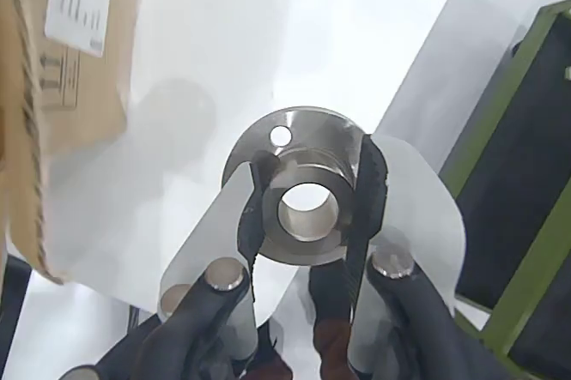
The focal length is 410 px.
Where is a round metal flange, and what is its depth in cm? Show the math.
Pixel: (306, 145)
Edge pixels: (279, 261), (299, 107)
Apparent span = √((299 − 279)² + (261 − 107)²) = 155 px
Real span ≈ 5.2 cm
Distance from the camera = focal length × real span / apparent span = 410 × 5.2 / 155 = 13.8 cm
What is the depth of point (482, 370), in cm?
7.3
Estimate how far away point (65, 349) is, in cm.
65.2
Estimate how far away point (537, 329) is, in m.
0.606
